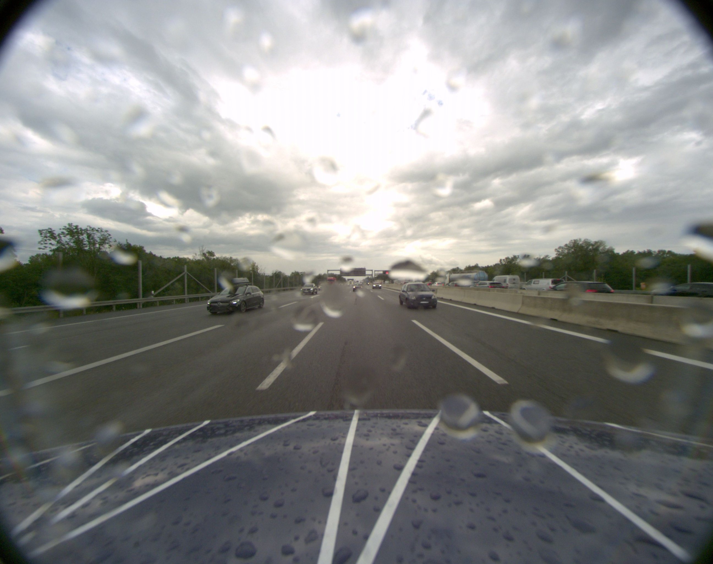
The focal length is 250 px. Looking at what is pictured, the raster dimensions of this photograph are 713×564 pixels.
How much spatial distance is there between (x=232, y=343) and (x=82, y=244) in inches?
2653

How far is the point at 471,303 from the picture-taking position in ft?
50.4

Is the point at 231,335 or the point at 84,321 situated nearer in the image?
the point at 231,335

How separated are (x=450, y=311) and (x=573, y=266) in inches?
3256

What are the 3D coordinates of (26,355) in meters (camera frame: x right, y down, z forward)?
(-8.56, 1.83, 6.46)

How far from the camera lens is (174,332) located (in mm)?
9279

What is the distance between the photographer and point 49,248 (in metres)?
48.2

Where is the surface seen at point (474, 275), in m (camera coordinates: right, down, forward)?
(21.45, -1.74, 45.95)

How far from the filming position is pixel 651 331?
19.4ft

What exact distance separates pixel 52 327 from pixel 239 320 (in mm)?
8530

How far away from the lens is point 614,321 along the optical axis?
22.5 feet

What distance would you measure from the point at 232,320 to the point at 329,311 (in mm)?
4986

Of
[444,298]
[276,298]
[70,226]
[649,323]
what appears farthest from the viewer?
[70,226]

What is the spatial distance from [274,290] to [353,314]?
50388mm

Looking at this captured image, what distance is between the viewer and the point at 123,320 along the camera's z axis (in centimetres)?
1313

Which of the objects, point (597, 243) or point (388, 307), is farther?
point (597, 243)

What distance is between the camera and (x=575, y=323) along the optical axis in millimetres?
7996

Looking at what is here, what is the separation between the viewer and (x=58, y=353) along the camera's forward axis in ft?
21.7

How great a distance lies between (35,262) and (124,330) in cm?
1187

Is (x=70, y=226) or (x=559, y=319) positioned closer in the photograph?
(x=559, y=319)

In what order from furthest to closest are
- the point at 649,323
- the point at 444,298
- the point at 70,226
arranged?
the point at 70,226, the point at 444,298, the point at 649,323

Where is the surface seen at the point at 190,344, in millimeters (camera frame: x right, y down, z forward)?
(-4844, 1716, 7247)

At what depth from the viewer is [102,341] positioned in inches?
317
